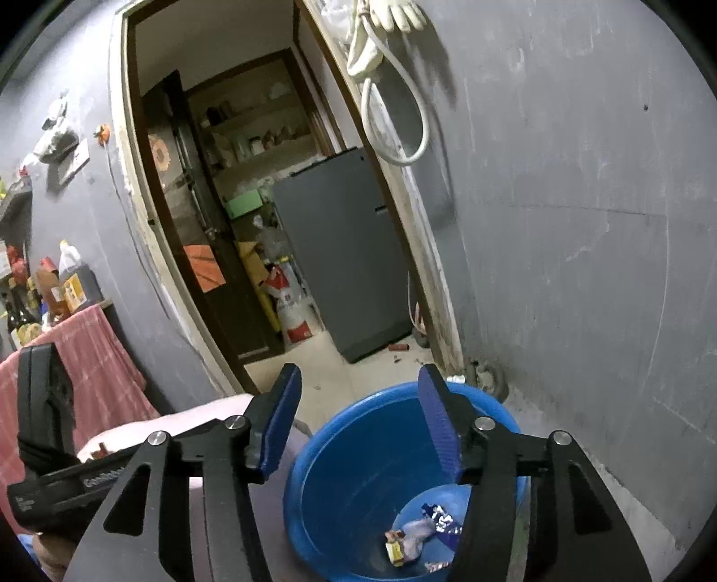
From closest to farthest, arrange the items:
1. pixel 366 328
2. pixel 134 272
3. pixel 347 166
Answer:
pixel 134 272
pixel 347 166
pixel 366 328

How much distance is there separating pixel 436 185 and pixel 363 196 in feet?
1.362

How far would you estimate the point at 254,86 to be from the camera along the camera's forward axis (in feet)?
4.996

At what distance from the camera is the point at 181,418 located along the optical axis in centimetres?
31.6

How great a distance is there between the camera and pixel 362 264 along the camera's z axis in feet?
3.680

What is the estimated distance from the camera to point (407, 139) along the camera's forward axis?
2.137ft

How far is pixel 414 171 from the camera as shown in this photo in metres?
0.689

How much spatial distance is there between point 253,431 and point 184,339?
2.562 ft

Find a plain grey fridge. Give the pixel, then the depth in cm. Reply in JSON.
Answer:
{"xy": [350, 250], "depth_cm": 109.5}

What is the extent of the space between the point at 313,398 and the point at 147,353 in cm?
69.3

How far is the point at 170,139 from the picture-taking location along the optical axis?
1.163 m

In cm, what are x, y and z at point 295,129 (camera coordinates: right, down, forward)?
(-43.6, -122.1, 168.9)

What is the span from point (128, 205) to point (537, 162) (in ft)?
3.265

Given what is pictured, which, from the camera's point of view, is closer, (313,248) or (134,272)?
(134,272)

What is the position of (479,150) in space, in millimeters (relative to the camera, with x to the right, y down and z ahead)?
(273, -327, 501)

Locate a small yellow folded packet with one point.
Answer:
(395, 548)

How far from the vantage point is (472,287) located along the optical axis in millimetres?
808

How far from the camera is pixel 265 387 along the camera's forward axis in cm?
134.8

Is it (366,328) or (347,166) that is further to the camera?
(366,328)
